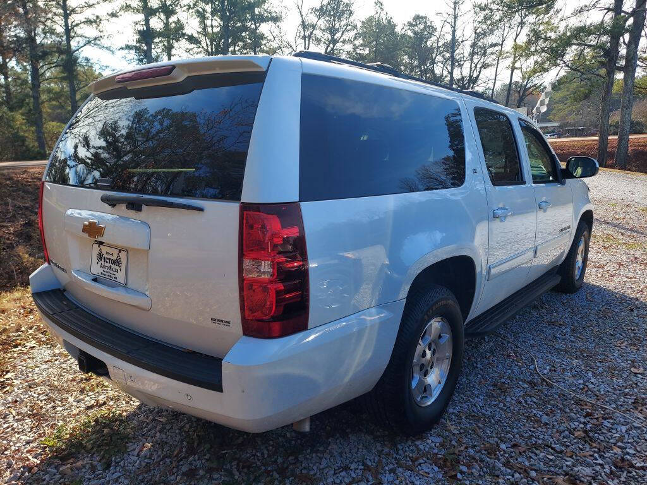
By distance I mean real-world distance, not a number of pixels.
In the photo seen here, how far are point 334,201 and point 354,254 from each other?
0.25 m

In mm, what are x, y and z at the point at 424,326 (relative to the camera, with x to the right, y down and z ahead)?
(564, 469, 2492)

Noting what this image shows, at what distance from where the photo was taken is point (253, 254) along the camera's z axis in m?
1.76

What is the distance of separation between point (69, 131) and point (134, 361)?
1607 mm

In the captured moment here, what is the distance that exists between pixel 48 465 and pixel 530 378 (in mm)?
3178

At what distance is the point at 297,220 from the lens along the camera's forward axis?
5.93ft

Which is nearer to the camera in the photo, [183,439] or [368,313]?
[368,313]

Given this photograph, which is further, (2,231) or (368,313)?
(2,231)

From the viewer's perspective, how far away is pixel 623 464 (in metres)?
2.47

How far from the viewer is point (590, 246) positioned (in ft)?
25.8

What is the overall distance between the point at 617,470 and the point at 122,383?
103 inches

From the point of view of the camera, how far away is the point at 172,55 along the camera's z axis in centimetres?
3155

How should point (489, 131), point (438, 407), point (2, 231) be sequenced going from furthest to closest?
1. point (2, 231)
2. point (489, 131)
3. point (438, 407)

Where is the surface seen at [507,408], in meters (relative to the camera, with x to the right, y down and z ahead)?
(1.22, 1.10, 2.97)

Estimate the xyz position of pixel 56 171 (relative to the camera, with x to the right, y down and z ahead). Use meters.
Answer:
(-1.60, -0.43, 2.69)

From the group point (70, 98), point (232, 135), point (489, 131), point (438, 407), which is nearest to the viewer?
point (232, 135)

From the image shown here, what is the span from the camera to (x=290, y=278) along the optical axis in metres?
1.80

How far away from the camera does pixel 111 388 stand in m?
3.09

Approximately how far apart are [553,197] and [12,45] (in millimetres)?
19278

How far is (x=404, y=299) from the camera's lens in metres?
2.33

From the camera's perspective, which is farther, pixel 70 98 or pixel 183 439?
pixel 70 98

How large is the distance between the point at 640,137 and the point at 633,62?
11.2 meters

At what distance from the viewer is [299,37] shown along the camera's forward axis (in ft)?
128
